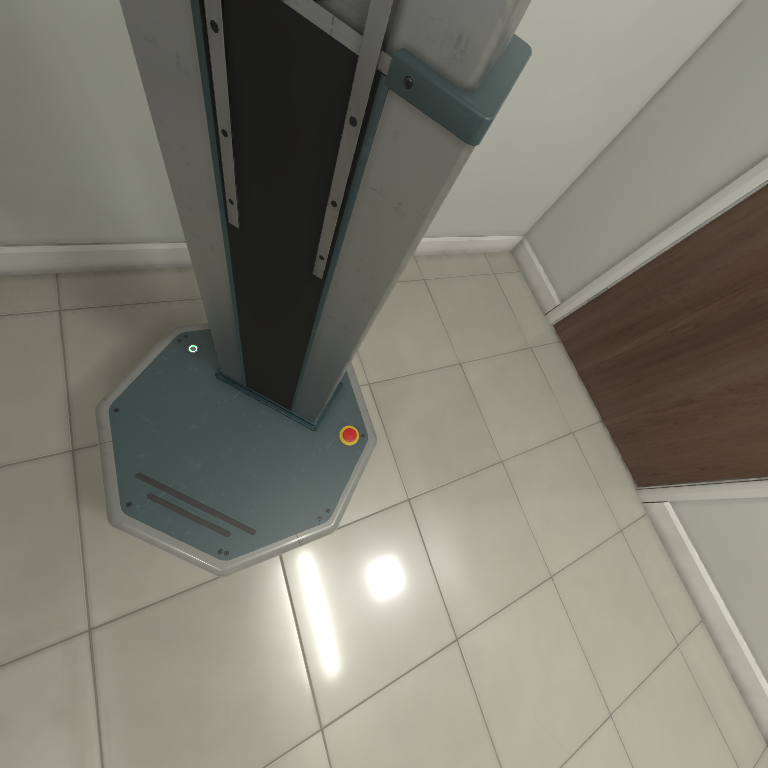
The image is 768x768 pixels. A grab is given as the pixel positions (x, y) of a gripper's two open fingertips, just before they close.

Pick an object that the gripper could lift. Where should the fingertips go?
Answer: [[341, 426], [357, 444]]

